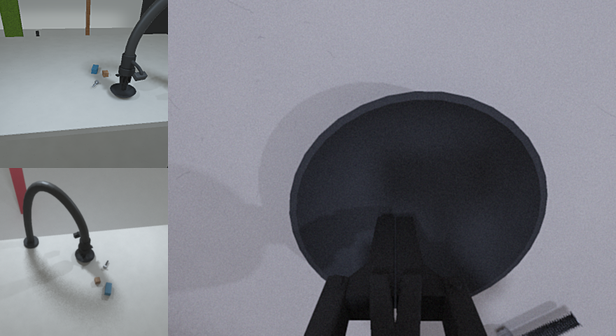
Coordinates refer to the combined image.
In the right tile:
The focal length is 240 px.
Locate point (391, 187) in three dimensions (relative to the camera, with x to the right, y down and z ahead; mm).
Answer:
(0, 10, 122)

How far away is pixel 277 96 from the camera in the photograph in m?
0.106

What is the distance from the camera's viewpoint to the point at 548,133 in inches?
4.59

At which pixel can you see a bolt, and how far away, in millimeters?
(549,328), 157 millimeters

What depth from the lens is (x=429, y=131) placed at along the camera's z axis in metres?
0.107

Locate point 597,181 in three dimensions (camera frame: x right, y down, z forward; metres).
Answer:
(0.112, 0.007, 0.128)

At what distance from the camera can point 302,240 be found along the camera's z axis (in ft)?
0.362

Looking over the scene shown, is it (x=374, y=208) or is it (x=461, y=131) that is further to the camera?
(x=374, y=208)

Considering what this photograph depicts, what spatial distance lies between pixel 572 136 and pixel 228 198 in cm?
18.1

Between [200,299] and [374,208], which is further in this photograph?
[200,299]

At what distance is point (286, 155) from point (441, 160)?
0.253ft

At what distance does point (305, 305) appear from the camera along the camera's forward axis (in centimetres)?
16.1

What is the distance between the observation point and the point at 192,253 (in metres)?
0.140

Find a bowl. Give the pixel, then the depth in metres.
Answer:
[426, 178], 0.120 metres

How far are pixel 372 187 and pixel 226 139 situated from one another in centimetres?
7.4

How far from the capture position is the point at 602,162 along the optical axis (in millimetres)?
124

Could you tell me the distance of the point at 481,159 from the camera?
0.370 feet

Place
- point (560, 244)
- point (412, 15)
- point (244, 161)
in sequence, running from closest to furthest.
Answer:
1. point (412, 15)
2. point (244, 161)
3. point (560, 244)

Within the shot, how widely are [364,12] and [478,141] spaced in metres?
0.072
